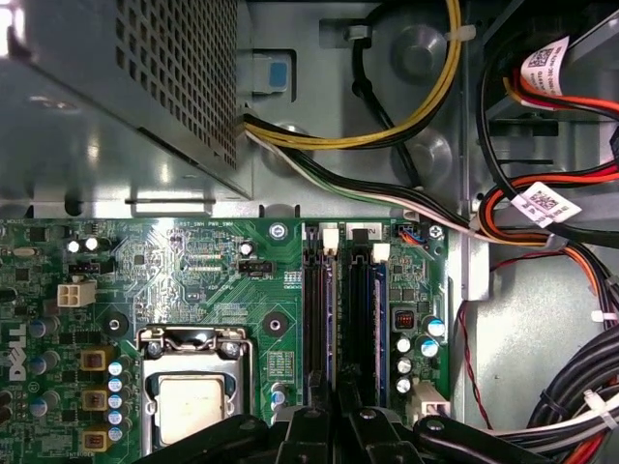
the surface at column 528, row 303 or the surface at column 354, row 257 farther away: the surface at column 528, row 303
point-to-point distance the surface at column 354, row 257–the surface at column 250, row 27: 4.7 inches
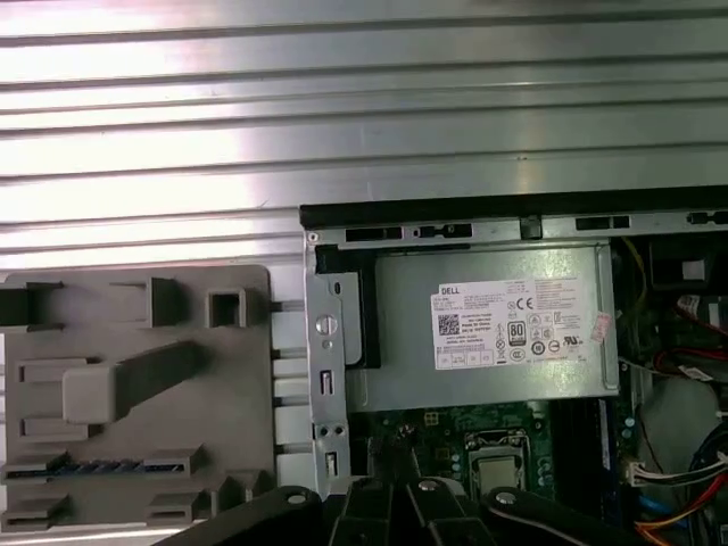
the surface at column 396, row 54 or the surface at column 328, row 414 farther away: the surface at column 396, row 54
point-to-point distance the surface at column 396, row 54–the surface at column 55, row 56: 11.5 inches
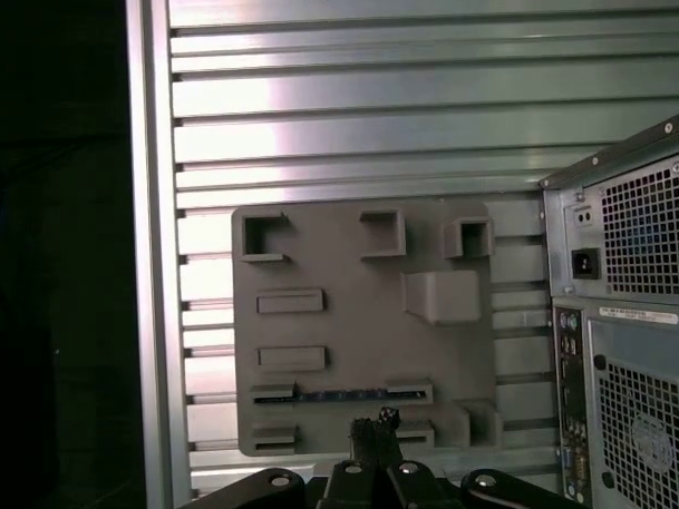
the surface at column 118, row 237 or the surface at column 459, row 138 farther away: the surface at column 118, row 237
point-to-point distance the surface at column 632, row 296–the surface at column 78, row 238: 49.6 inches
